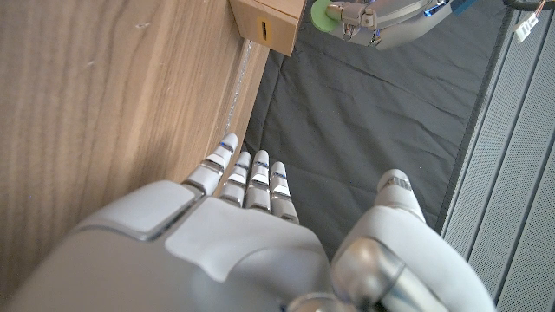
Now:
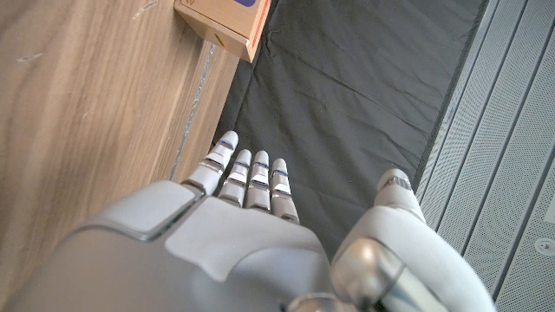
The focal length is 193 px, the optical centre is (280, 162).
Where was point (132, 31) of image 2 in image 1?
[202, 15]
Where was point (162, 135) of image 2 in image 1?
[213, 123]
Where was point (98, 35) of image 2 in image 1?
[182, 15]
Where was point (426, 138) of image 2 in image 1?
[464, 124]
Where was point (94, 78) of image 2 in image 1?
[177, 55]
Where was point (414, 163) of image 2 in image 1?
[453, 152]
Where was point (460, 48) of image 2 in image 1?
[496, 27]
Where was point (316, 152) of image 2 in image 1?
[346, 145]
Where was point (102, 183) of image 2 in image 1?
[173, 160]
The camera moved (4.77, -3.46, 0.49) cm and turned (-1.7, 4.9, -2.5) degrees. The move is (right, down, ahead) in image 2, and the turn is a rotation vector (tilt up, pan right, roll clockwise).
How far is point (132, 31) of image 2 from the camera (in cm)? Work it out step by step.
Match in image 1: (202, 15)
Lens distortion: small, but non-square pixels can throw off triangulation
Depth ≈ 17.6 cm
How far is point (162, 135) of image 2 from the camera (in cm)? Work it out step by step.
Match in image 1: (213, 123)
Lens distortion: small
Corrected for the turn = (213, 123) rotated by (1.7, -4.9, 2.5) degrees = (195, 112)
Disparity in x = 195 − 162 = 33 px
Pixels from centre = 195 − 280 = -85 px
Depth = (focal length × move right − pixels from centre × move ahead) ÷ disparity = (193 × 4.77 − (-85) × 0.49) ÷ 33 = (920.61 − (-41.65)) ÷ 33 = 962.26 ÷ 33 = 29.2 cm
